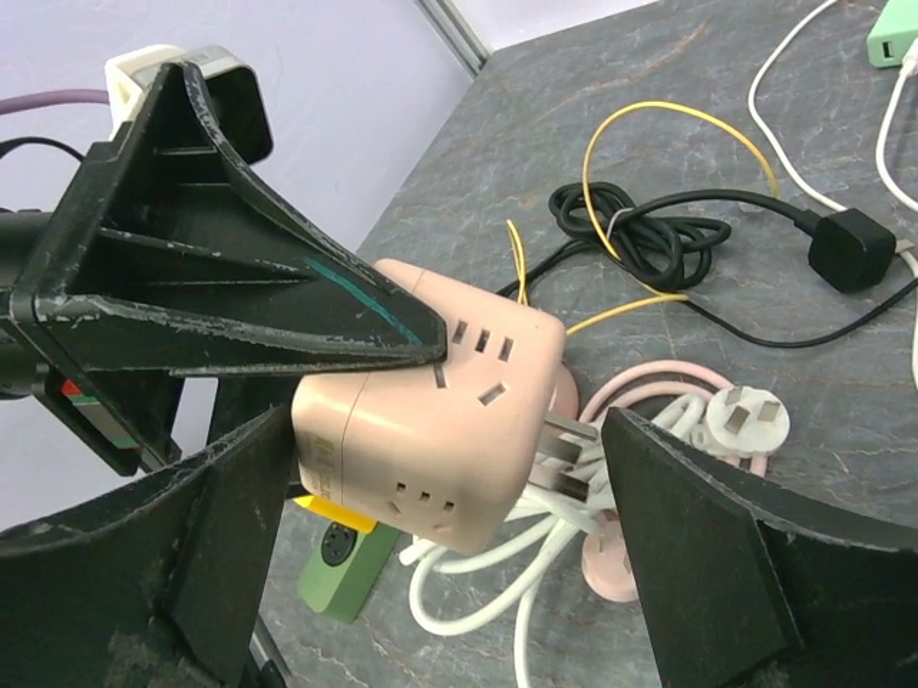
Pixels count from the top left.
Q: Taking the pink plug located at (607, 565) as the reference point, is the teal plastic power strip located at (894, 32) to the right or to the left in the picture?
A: right
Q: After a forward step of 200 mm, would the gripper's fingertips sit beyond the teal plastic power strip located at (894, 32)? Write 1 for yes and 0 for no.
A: 0
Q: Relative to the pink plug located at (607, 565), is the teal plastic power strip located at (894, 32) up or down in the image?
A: up
